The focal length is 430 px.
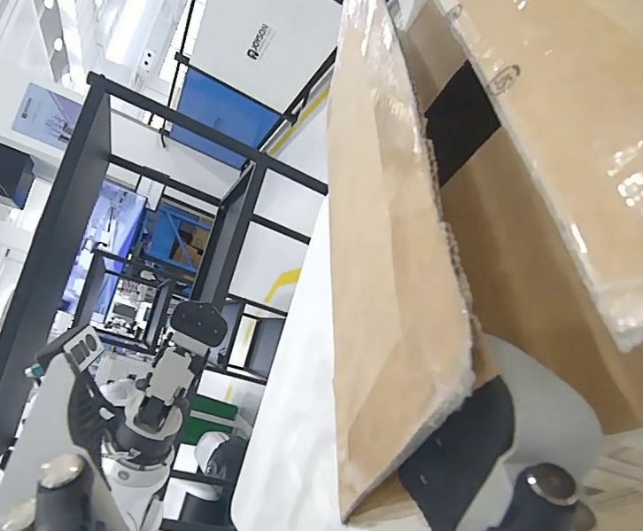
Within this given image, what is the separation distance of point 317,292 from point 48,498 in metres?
0.612

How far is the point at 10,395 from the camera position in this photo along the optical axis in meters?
0.708

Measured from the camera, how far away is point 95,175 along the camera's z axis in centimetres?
93.6

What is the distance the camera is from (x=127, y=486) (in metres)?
0.365

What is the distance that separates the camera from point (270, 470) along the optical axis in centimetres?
59.5

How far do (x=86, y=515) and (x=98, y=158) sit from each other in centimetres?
100.3

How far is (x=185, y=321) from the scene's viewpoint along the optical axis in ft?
1.344

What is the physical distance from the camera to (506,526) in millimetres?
66

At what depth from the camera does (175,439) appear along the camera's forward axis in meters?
0.397

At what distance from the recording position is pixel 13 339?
0.663 m

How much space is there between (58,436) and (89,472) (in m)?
0.014

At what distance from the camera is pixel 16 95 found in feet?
10.564

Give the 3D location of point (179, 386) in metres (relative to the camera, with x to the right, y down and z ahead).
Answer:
(-0.133, 0.116, 0.376)

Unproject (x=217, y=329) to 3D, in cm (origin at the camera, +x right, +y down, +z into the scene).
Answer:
(-10.8, 7.0, 42.1)

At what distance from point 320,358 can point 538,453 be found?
1.720ft

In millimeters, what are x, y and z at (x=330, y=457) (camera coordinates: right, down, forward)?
(8, 226, 471)
